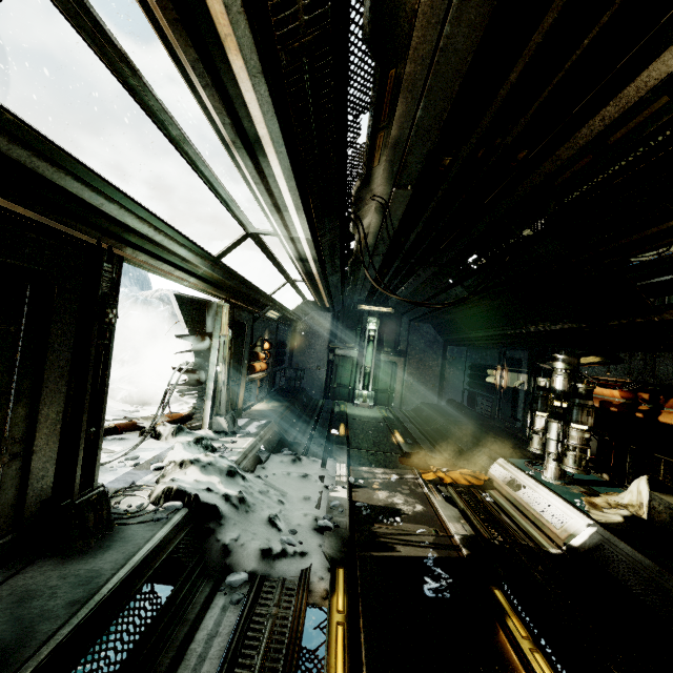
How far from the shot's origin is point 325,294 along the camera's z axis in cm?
1045

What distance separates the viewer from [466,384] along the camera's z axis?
15.3 meters

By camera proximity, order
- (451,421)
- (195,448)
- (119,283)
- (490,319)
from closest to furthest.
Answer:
(119,283) < (195,448) < (490,319) < (451,421)

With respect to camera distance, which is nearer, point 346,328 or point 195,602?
point 195,602

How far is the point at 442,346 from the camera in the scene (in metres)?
15.5

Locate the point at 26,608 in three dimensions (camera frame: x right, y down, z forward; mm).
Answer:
(-2141, 1879, 2326)

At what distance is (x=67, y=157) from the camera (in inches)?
91.4

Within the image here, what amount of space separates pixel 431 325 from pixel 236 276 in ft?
37.0

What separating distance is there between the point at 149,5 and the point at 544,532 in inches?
282

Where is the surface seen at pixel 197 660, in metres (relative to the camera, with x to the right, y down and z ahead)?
(-1.06, 2.47, 2.56)

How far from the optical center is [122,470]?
466 cm

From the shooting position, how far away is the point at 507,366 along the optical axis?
11.6 meters

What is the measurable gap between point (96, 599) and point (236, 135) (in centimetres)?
365

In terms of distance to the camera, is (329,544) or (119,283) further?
(329,544)

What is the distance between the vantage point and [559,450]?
592 cm

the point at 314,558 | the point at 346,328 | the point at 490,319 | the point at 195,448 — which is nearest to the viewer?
the point at 314,558

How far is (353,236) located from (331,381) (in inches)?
399

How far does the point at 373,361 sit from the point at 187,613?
1255 cm

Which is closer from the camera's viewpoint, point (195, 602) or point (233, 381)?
point (195, 602)

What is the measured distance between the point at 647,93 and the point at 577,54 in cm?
60

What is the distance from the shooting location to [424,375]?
15.5 meters

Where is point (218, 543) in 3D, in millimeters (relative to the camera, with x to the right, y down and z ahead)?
(-1305, 2279, 3711)

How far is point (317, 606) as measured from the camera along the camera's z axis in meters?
3.28
